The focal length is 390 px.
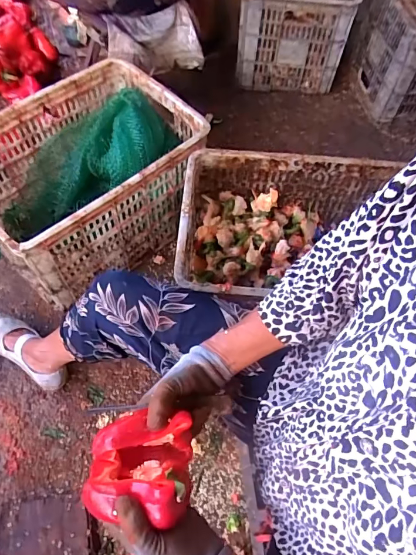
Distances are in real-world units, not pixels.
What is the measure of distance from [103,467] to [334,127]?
1.316m

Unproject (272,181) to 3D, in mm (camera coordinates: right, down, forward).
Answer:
(151, -217, 942)

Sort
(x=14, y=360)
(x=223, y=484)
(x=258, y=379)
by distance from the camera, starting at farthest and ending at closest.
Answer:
(x=14, y=360), (x=223, y=484), (x=258, y=379)

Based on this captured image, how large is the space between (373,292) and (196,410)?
0.805 ft

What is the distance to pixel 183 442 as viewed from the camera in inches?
17.37

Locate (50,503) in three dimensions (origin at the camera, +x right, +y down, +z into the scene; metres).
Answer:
(-0.311, 0.449, 0.744)

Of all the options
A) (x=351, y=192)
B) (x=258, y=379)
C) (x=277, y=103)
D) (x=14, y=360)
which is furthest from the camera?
(x=277, y=103)

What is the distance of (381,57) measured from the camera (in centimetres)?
130.8

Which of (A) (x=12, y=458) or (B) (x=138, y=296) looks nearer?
(B) (x=138, y=296)

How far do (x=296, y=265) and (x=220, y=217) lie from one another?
0.476 meters

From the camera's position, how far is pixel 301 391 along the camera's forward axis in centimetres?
46.8

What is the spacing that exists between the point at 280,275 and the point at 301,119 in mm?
774

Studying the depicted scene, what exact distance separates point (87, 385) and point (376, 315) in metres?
0.750

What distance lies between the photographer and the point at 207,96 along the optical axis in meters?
1.469

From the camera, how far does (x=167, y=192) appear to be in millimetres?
986

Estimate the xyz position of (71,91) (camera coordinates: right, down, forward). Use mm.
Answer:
(-326, -438, 1020)

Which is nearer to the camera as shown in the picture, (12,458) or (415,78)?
(12,458)

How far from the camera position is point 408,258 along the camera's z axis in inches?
11.51

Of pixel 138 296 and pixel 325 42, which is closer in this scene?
pixel 138 296

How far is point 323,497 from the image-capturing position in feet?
1.203

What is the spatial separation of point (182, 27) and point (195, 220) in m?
0.580

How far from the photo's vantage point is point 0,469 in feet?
2.588

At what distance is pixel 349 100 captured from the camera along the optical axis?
1.453 meters
